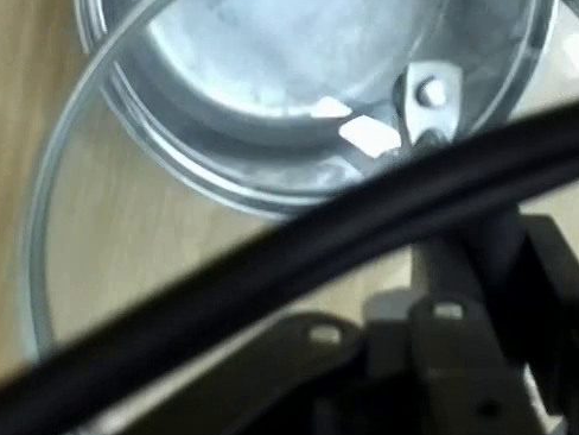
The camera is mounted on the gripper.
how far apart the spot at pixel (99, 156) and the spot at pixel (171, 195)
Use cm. ~3.9 centimetres
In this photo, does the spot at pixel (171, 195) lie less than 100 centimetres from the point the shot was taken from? yes
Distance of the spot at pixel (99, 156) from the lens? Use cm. Roughly 41.0 centimetres from the viewpoint.
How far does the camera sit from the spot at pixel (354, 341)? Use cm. It's 12.1 centimetres away.
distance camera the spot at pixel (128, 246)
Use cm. Approximately 42.9 centimetres.
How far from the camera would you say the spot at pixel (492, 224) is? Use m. 0.150 metres or so.
